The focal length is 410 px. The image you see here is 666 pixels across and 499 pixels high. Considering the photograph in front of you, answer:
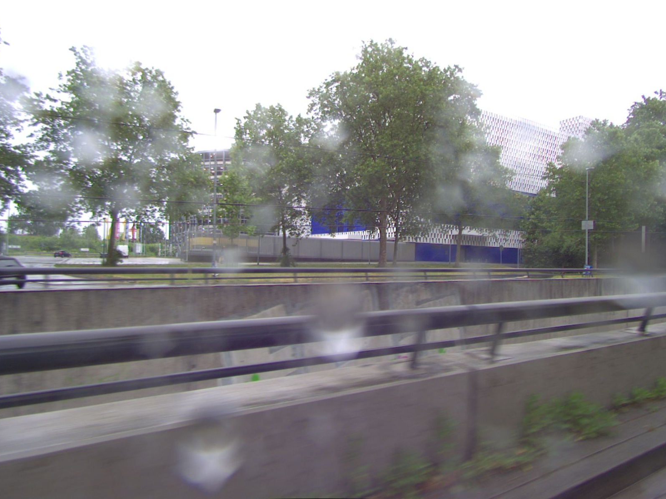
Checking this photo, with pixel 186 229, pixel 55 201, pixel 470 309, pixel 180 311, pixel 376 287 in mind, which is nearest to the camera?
pixel 180 311

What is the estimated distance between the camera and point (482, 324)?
14.8 meters

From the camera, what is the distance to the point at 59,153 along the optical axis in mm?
28456

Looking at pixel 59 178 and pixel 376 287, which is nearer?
pixel 376 287

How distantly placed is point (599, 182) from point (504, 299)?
33713 millimetres

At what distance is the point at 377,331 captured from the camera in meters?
12.2

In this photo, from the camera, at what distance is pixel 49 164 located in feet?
101

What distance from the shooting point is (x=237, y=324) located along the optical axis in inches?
389

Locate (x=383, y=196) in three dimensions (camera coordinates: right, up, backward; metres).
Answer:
(4.90, 4.94, -40.29)

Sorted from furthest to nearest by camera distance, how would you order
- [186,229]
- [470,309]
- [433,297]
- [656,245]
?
[656,245], [186,229], [470,309], [433,297]

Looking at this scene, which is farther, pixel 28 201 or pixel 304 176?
pixel 304 176

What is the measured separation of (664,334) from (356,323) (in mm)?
8069

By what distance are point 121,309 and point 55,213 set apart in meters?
25.2

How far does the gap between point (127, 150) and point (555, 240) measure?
2162 inches

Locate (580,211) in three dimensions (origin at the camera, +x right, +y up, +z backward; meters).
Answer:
(26.75, 3.90, -45.12)

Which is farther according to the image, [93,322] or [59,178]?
[59,178]

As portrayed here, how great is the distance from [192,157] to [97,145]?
8236mm

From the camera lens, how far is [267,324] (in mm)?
10338

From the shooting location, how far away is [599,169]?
4325cm

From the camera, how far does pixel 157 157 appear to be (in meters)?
29.7

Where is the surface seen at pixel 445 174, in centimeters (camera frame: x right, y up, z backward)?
(1047, 678, -3858)

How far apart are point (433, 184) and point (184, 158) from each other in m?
21.6

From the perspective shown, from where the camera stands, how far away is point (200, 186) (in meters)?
33.8
